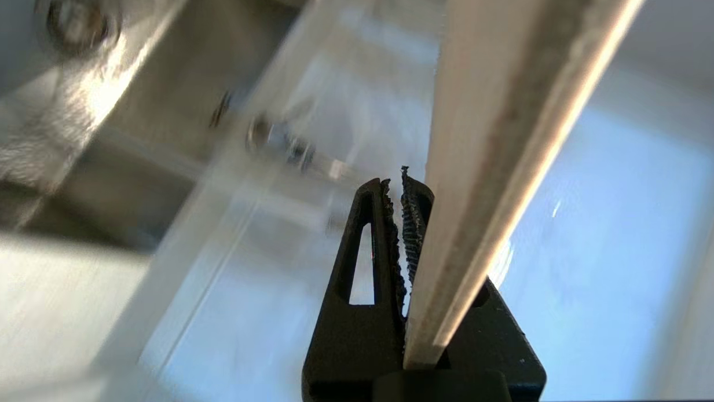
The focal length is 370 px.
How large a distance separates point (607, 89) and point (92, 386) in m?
0.95

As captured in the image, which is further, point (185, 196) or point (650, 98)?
point (650, 98)

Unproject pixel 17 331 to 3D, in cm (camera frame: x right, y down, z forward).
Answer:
(-34.9, 13.4, 37.9)

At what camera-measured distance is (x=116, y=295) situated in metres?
0.49

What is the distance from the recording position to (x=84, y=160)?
59.1 centimetres

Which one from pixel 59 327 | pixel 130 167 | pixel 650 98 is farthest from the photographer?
pixel 650 98

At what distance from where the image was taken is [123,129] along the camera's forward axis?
0.60 meters

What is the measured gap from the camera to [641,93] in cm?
67.0

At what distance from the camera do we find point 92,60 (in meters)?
0.56

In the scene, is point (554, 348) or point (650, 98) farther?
point (650, 98)

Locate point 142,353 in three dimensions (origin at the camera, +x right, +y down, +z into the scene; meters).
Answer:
(-0.347, 0.245, 0.594)

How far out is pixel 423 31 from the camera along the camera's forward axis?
0.74 m

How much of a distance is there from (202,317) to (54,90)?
40.1cm

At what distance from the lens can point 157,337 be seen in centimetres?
60.2

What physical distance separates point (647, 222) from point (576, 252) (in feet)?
0.43

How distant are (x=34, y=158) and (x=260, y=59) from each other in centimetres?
36.2

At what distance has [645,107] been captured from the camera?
663mm

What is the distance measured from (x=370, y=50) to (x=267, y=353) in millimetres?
584

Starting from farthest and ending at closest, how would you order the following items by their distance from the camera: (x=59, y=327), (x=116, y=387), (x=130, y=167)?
(x=130, y=167)
(x=116, y=387)
(x=59, y=327)

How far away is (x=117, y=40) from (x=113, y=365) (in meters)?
0.49

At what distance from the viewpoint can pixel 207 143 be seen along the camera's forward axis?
59.3 cm

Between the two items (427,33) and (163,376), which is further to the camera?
(427,33)

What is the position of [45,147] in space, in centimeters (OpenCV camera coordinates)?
(-45.8, -7.9, 54.2)
